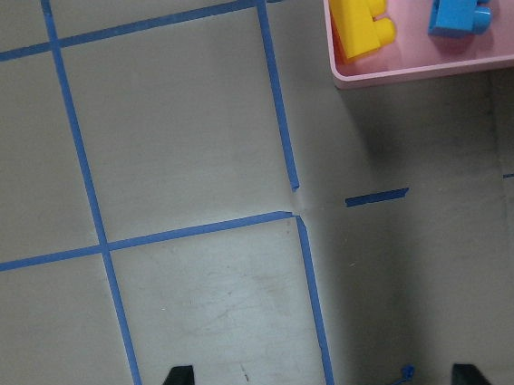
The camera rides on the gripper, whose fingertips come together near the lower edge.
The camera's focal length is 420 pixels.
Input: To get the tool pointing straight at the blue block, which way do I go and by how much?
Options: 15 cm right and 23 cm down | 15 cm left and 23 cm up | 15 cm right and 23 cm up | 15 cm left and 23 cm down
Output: 15 cm right and 23 cm up
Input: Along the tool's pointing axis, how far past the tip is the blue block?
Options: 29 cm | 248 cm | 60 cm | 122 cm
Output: 29 cm
